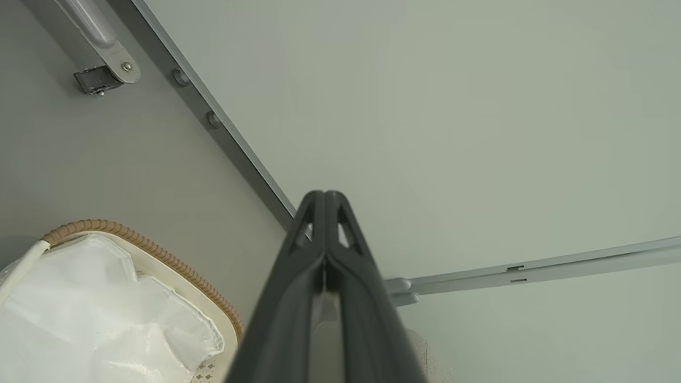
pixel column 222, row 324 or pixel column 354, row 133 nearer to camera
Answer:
pixel column 222, row 324
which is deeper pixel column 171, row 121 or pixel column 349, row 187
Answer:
pixel column 349, row 187
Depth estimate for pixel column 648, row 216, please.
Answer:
about 68.1 cm
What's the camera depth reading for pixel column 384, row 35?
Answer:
about 52.6 cm
